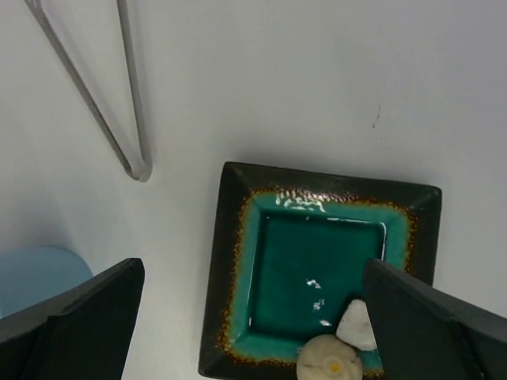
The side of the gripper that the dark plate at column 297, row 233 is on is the right.
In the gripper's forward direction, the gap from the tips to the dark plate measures 15 centimeters.
